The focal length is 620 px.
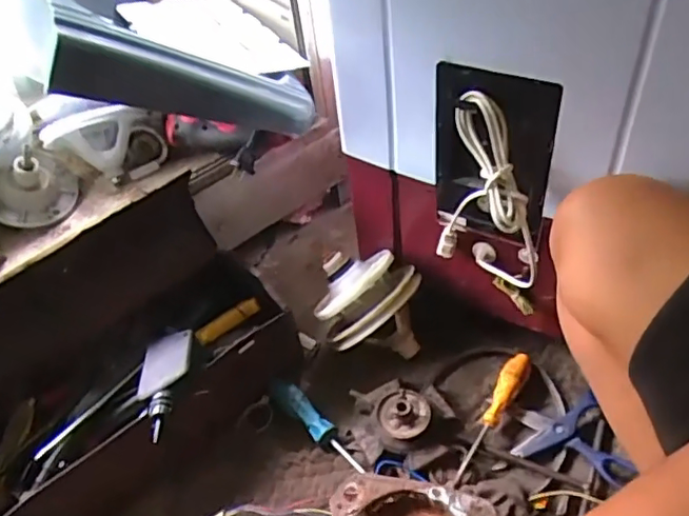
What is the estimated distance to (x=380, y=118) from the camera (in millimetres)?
683

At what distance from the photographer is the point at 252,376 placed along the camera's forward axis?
0.81 metres

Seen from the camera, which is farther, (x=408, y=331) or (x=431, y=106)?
(x=408, y=331)

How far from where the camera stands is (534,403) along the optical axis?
76.5 cm

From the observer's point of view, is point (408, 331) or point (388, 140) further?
point (408, 331)

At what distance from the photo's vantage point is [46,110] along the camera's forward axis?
825 mm

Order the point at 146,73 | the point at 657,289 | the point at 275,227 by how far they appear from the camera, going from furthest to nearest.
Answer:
the point at 275,227
the point at 146,73
the point at 657,289

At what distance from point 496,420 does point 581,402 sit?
0.343 feet

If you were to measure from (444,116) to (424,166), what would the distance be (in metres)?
0.08

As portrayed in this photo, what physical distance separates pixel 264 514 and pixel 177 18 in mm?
677

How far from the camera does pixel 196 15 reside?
88.6 cm

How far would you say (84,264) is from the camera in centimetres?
84.1

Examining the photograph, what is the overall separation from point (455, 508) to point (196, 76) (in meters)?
0.52

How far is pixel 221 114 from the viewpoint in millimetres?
690

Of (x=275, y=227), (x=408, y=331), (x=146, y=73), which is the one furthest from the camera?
(x=275, y=227)

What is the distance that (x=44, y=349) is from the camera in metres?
0.69

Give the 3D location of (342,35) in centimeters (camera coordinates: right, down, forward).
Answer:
(-0.2, -23.7, 66.0)

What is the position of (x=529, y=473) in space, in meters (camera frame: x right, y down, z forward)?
(0.209, 0.244, 0.700)

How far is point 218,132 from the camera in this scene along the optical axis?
0.82 m

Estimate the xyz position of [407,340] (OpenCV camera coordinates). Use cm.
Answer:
(8.0, 10.6, 79.5)

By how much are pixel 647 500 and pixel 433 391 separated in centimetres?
36.4

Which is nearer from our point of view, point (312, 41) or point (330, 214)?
point (312, 41)

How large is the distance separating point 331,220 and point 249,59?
278mm
